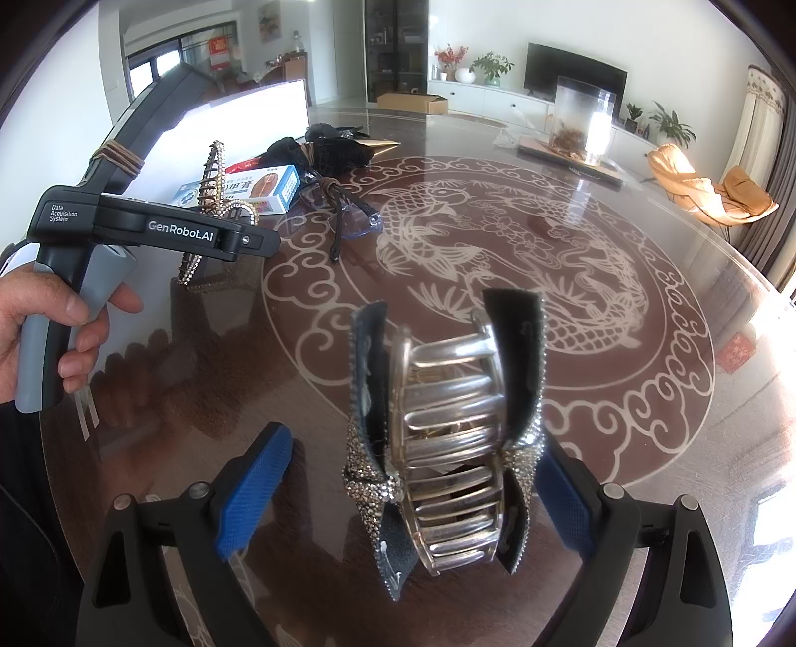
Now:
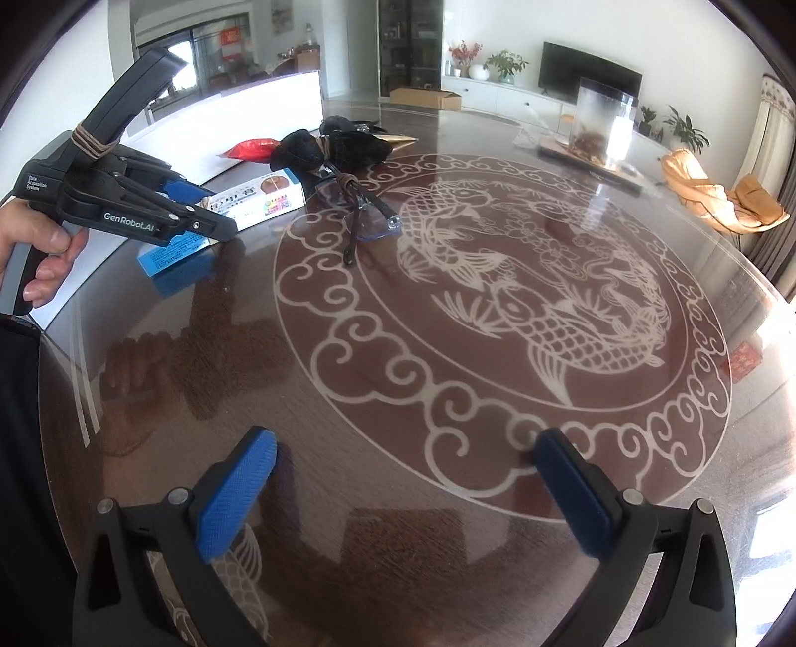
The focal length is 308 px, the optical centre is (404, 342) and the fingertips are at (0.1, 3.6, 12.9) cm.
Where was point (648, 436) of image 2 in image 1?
[625, 413]
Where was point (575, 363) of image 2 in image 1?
[548, 344]
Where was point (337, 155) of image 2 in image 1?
[321, 160]
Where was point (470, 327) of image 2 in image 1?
[444, 314]
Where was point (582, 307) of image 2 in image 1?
[556, 294]
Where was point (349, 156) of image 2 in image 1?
[332, 161]
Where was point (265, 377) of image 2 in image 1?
[254, 365]
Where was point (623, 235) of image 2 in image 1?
[600, 226]
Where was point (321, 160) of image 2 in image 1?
[306, 165]
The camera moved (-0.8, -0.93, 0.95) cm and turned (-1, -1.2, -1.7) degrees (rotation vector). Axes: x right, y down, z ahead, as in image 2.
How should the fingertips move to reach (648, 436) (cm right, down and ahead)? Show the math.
Match in image 1: (625, 413)
Lens distortion: too large to triangulate
Depth ~ 11.1 cm
Right of the camera ~ 12.1 cm
Down from the camera ~ 4.7 cm
From the fingertips = (right, down, depth) - fingertips = (12.1, 4.7, 11.1) - (0.1, 3.6, 12.9) = (12.0, 1.1, -1.8) cm
Would closing now pinch that exact spot? no
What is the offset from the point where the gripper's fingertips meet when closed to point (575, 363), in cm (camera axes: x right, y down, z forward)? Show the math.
Match in image 1: (548, 344)
Lens distortion: large, but it mostly cancels out here
Without the rotation = (548, 344) rotated by (1, 1.2, 1.7) degrees = (556, 343)
Disparity in y = 343 - 363 = -20 px
Pixels from centre = 343 - 342 = 1 px
Depth = (focal length * move down - pixels from centre * move ahead) / disparity = (308 * (-0.93) - 1 * 0.95) / (-20) = (-286.44 - 0.95) / (-20) = -287.39 / (-20) = 14.4 cm
Right of the camera ~ 9.1 cm
Down from the camera ~ 1.1 cm
From the fingertips = (right, down, depth) - fingertips = (9.1, 1.1, 14.4) - (0.1, 3.6, 12.9) = (9.0, -2.5, 1.5) cm
Would closing now pinch that exact spot? no
